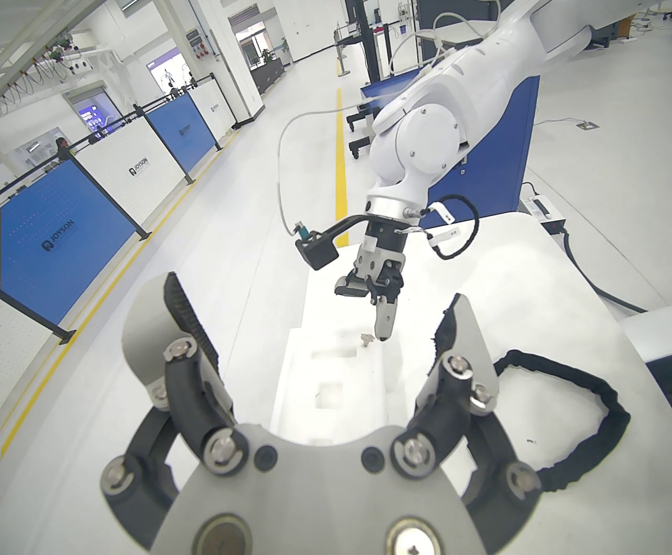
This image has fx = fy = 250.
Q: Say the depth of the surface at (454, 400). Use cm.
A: 7.3 centimeters
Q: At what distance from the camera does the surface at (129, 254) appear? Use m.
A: 2.901 meters
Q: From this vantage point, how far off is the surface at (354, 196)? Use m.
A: 2.084 meters
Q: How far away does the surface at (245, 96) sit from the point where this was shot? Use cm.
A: 502.9 centimeters
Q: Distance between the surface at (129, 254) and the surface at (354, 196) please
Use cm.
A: 270.0 centimeters
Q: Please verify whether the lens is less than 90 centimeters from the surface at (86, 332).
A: no
